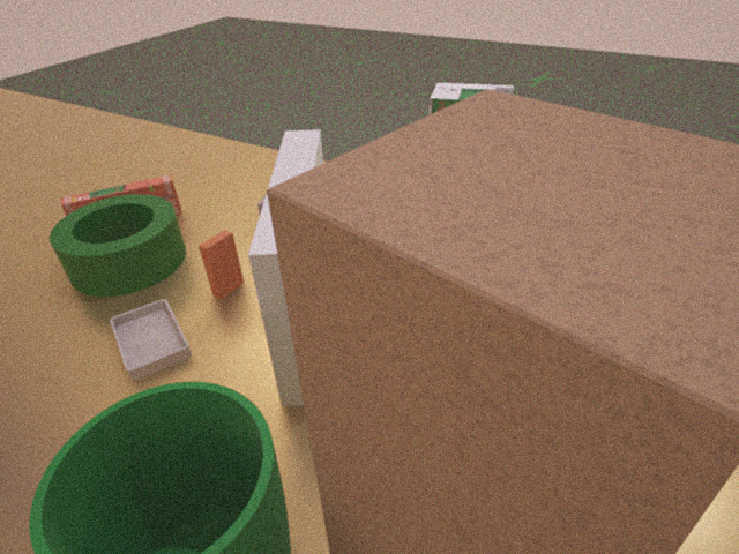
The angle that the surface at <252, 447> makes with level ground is 89°.
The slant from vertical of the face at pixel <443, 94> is 89°.
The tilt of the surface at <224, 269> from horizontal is 90°.
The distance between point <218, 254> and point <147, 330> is 9.0 cm.
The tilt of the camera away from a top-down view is 53°.
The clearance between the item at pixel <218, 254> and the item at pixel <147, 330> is 3.9 cm.
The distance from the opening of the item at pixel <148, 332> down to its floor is 0.9 cm.
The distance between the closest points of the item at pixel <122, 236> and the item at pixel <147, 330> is 4.1 cm.
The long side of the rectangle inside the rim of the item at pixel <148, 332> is 7.1 cm.
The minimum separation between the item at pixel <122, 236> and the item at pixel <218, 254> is 6.2 cm.
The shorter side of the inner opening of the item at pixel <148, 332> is 4.5 cm.
